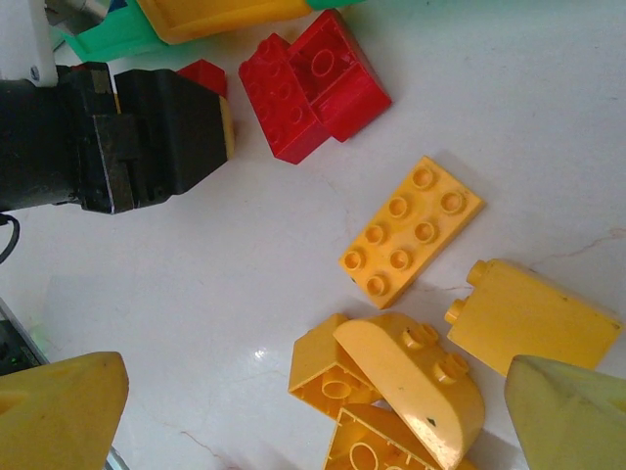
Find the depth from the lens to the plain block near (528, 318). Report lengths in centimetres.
11.7 cm or so.
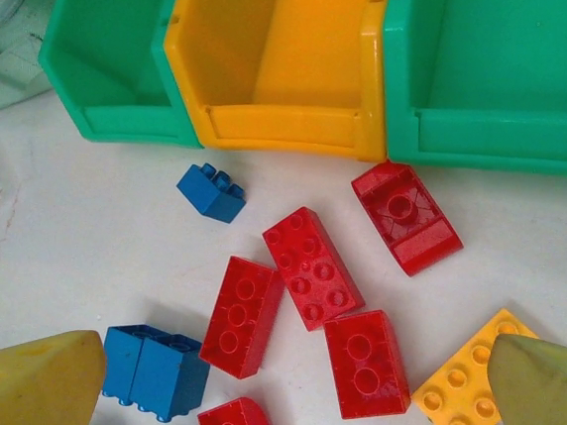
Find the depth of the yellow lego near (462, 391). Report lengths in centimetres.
18.1 cm or so.
